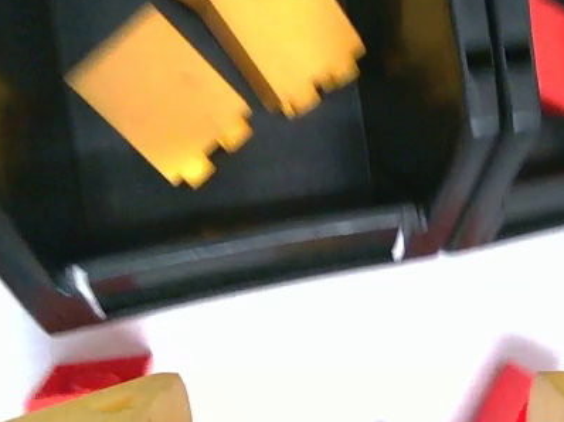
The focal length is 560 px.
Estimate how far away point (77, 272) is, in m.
0.142
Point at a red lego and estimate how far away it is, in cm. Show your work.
Position in the image: (70, 380)
Edges: (36, 391), (151, 354)
Apparent size = √((151 - 36)² + (391 - 354)²) = 121 px
Real size ≈ 3.6 cm
Distance = focal length · real size / apparent size = 560 · 3.6 / 121 = 16.7 cm
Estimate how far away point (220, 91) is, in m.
0.161
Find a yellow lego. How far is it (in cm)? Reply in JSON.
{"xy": [274, 14], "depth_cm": 16.3}
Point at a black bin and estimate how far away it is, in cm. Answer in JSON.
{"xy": [359, 181], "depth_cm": 20.4}
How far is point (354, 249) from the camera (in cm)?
17.0
